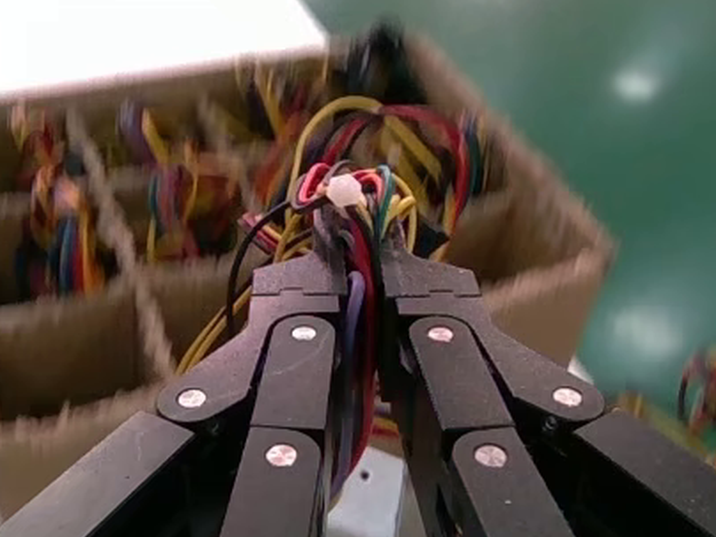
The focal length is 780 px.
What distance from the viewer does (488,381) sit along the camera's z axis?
106mm

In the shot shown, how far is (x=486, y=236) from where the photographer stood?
22.18 inches

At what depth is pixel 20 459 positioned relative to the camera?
0.357 metres

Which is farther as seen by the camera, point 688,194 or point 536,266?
point 688,194

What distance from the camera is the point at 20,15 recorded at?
95.1 centimetres

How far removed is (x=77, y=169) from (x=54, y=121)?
0.155ft

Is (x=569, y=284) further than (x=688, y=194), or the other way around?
(x=688, y=194)

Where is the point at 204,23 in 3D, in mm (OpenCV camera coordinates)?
(-207, -330, 1014)

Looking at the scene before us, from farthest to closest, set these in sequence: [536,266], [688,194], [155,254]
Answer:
[688,194]
[536,266]
[155,254]

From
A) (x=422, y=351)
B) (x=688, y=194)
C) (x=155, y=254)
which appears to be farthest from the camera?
(x=688, y=194)

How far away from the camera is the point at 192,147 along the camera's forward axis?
1.849 feet

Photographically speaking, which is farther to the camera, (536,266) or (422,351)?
(536,266)

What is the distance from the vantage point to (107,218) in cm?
47.3

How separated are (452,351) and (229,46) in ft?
3.114

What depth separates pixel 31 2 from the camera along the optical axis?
973 millimetres

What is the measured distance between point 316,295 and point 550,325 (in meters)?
0.394

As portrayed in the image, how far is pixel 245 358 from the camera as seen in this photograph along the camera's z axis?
112 mm

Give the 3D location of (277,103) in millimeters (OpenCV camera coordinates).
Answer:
(-59, -120, 553)

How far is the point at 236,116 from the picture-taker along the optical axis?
1.884 ft

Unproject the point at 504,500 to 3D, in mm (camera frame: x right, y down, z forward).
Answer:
(15, 25, 85)

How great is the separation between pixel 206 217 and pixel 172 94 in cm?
10.8

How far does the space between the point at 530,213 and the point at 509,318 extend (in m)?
0.104

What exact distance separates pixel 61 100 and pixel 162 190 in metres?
0.120
